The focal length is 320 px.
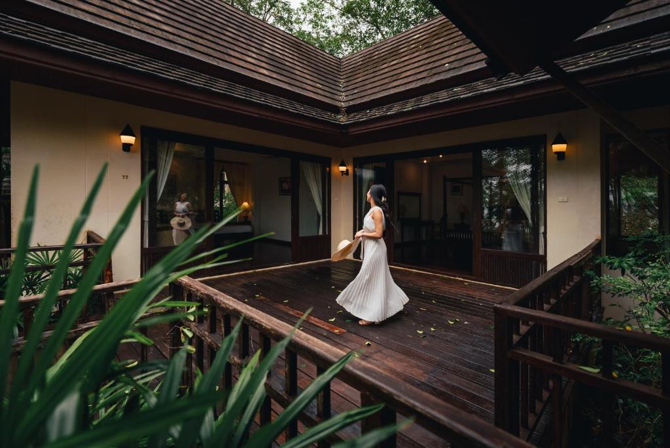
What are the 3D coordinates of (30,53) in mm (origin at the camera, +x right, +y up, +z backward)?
(-3254, 1821, -3438)

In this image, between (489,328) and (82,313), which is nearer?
(82,313)

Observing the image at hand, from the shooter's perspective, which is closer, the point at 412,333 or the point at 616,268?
the point at 616,268

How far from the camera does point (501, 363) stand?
171 cm

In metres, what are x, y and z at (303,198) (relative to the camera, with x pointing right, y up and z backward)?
(-0.75, 0.61, -7.76)

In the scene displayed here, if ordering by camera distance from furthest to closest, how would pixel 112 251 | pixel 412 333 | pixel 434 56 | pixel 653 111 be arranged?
pixel 434 56
pixel 653 111
pixel 412 333
pixel 112 251

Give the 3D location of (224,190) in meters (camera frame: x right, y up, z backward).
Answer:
(-3.99, 1.22, -11.65)

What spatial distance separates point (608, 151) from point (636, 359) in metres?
3.72

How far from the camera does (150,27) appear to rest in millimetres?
5184

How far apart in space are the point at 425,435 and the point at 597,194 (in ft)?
15.3

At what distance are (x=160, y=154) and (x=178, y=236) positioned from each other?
1401mm

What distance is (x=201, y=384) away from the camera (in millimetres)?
788

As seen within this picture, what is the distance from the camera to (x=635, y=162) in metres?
4.56

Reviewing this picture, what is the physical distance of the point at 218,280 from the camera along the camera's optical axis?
5805mm

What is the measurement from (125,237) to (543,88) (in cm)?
631

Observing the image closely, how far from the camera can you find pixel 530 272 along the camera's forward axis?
17.3ft

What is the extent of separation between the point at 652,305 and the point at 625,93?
3.40 meters

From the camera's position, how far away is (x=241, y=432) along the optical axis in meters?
0.84

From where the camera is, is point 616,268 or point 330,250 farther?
point 330,250

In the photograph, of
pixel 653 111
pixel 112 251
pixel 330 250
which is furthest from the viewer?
pixel 330 250

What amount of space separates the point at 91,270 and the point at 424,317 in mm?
3709

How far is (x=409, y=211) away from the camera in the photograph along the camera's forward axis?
1168 centimetres

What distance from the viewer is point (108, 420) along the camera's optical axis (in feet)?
3.37
